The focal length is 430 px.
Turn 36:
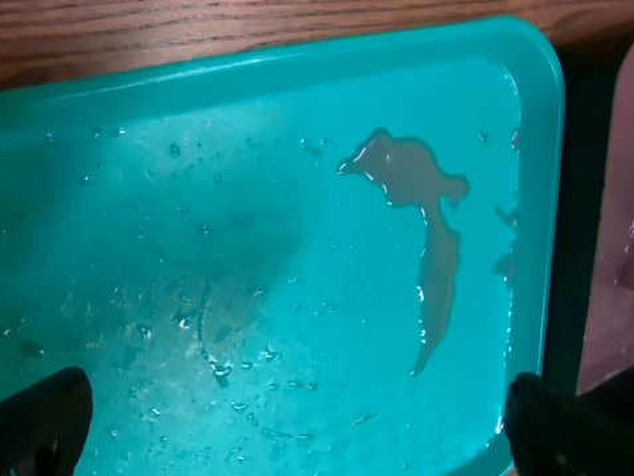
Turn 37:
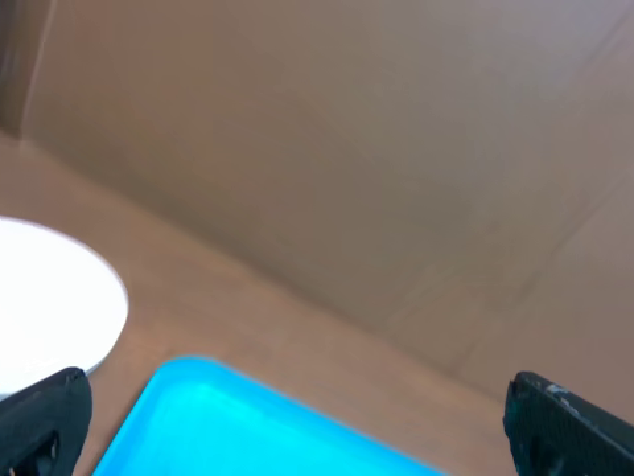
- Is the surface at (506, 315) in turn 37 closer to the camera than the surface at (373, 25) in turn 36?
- No.
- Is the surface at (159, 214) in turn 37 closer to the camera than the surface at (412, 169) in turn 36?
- No.
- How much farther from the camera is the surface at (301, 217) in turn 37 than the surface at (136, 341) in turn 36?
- 43.7 cm.
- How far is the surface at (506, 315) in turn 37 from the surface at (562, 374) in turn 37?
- 13.8 cm.
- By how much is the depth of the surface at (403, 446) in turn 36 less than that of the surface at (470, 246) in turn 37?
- 32.4 cm.
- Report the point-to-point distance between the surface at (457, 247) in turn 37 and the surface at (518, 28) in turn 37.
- 27.9 cm.
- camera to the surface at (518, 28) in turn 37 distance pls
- 50.7 cm.
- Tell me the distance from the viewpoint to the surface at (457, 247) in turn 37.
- 60.4 cm.
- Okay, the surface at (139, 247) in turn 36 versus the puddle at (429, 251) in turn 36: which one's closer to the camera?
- The surface at (139, 247) in turn 36.
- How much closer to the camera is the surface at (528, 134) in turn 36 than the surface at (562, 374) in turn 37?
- 43.0 cm.
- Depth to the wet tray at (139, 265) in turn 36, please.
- 16.9 cm.
